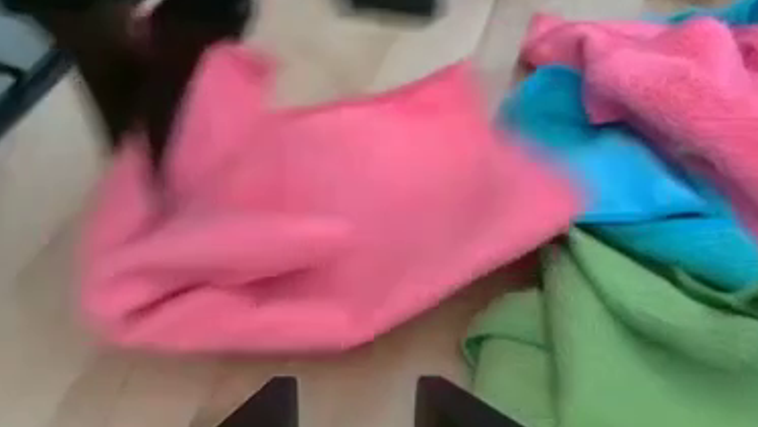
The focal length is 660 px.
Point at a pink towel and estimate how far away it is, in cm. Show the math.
Pixel: (338, 210)
Opposite edges: (96, 198), (576, 198)
Span in pixels = 576 − 96 = 480 px
Physical span ≈ 16.9 cm
Depth = focal length × physical span ÷ span in pixels = 660 × 16.9 ÷ 480 = 23.2 cm
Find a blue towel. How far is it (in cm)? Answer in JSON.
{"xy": [659, 212], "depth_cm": 26.5}
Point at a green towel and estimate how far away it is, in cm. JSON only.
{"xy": [700, 385], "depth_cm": 20.0}
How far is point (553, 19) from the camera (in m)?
0.394
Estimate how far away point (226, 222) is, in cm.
22.2
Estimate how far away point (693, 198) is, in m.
0.273
